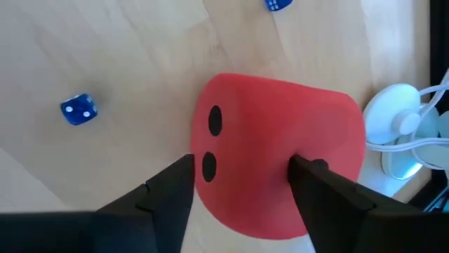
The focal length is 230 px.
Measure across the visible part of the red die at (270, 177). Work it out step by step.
Actual size ≈ 7.7 cm
Edges: (258, 238), (289, 82)
Size in pixels = √((289 − 258)² + (238 − 82)²) = 159 px
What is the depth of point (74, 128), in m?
0.128
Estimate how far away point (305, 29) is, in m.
0.178
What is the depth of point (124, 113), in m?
0.137
